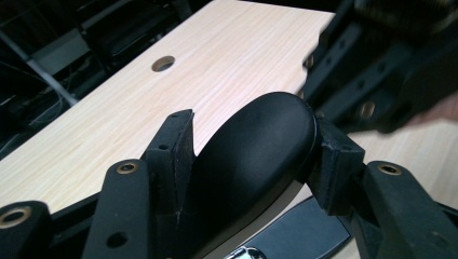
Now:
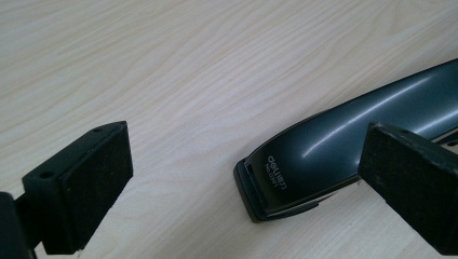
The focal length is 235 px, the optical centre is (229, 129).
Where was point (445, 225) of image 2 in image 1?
on the gripper
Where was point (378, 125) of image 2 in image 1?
on the gripper
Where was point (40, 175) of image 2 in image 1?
on the gripper
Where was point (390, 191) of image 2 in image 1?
on the gripper
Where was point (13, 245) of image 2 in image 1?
on the gripper
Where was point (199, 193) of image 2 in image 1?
out of view
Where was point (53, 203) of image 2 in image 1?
on the gripper
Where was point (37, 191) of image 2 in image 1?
on the gripper
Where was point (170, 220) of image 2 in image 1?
out of view
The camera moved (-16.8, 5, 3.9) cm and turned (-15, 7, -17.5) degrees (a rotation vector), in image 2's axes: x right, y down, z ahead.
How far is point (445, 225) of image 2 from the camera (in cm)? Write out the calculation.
Same point in image 1: it moves with the camera, so can't triangulate
Depth ≈ 6.2 cm
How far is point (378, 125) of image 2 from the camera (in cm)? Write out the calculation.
Same point in image 1: it moves with the camera, so can't triangulate
Depth ≈ 8.4 cm
